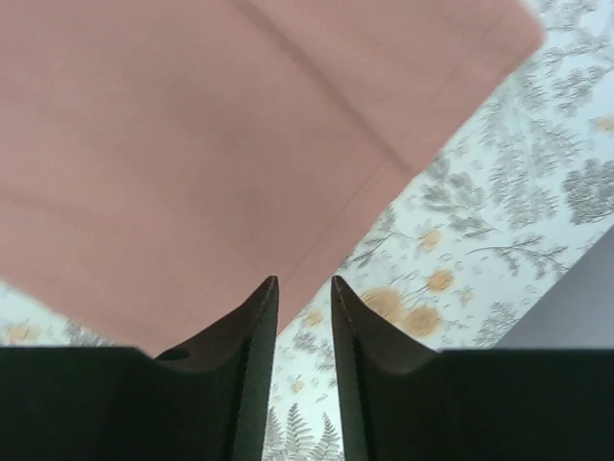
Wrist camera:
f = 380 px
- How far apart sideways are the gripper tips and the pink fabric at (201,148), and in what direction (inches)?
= left by 2.7
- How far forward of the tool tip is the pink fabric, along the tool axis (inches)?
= 4.7
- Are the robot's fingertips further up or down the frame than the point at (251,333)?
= up
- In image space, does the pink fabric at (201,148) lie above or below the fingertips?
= above
